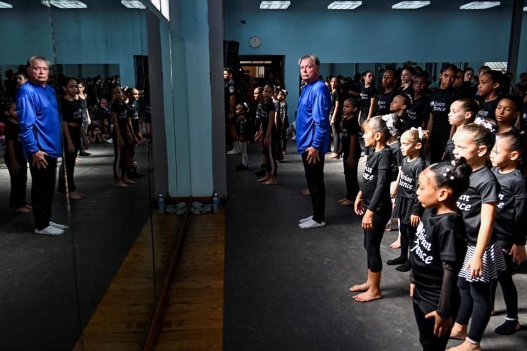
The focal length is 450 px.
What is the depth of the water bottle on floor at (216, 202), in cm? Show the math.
Edge pixels: (216, 193), (215, 212)
True size ~ 23.9 cm
Size in the image = sqrt((216 - 215)**2 + (212 - 193)**2) = 19 px
Depth = focal length * true size / size in the image = 450 * 23.9 / 19 = 566.1 cm
